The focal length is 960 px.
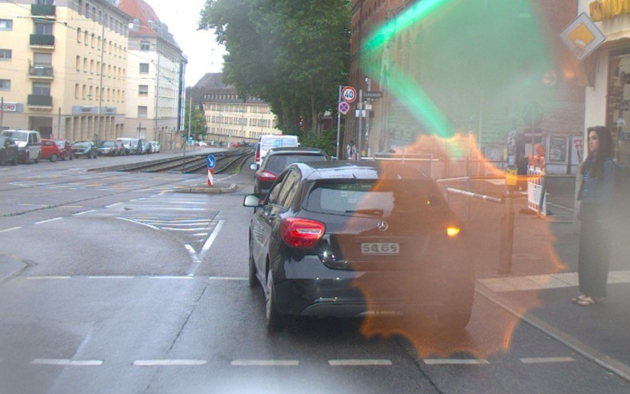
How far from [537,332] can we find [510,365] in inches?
45.5

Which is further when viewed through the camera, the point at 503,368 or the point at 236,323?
the point at 236,323

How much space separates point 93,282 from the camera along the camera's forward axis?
11.0m

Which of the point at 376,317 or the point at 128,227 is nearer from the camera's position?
the point at 376,317

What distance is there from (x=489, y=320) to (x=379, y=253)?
4.84 ft

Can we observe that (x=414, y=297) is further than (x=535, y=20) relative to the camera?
No

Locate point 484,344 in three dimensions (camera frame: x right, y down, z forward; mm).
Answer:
(1375, 1141, 7734)

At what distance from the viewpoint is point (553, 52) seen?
1479 inches

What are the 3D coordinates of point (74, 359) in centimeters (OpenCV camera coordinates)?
(-174, 112, 718)

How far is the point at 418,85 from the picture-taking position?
4072 centimetres

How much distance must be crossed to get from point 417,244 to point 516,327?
1622mm

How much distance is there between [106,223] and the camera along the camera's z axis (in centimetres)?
1854

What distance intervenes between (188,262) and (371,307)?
5.91 metres

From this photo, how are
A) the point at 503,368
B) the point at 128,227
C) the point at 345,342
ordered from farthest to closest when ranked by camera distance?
the point at 128,227 > the point at 345,342 > the point at 503,368

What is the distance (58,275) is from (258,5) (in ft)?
165

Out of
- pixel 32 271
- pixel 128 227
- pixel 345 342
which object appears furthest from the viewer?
pixel 128 227

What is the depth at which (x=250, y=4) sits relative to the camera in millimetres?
62237

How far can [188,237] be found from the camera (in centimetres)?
1628

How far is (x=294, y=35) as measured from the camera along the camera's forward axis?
5931cm

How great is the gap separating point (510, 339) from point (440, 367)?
103cm

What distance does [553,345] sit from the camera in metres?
7.67

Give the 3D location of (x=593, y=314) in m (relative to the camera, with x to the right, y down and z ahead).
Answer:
(2.66, 1.08, 9.04)

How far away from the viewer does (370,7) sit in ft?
241
